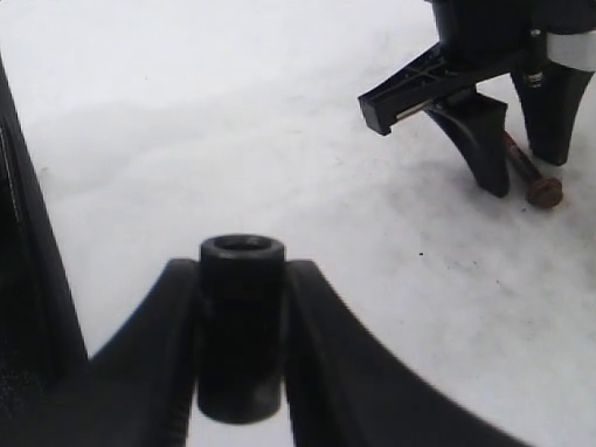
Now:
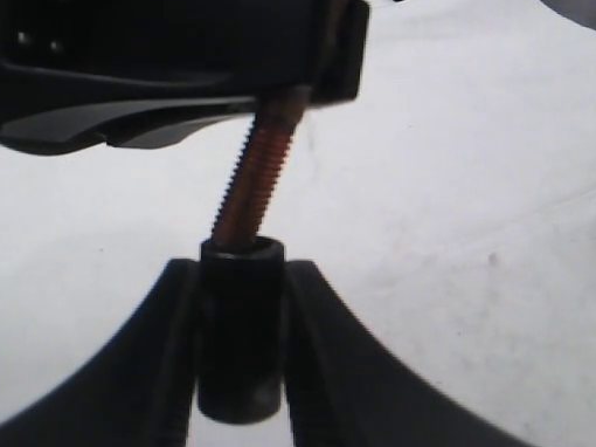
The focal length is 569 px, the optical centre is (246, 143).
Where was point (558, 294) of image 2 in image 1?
hidden
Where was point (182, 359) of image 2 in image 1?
on the gripper
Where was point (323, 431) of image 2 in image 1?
on the gripper
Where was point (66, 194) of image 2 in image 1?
[103, 45]
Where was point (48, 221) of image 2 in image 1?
[94, 65]
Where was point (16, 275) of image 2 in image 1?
[81, 103]
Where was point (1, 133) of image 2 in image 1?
moved
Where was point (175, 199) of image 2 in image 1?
[199, 38]
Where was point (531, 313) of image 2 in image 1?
hidden
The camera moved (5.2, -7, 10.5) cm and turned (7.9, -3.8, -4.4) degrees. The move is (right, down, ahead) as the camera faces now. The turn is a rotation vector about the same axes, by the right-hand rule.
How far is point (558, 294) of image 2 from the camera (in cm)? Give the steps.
Same point in image 1: hidden, so can't triangulate
Depth by eye ≈ 31.8 cm
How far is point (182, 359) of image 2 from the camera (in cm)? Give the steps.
Same point in image 1: it moves with the camera, so can't triangulate
Depth by eye ≈ 9.0 cm
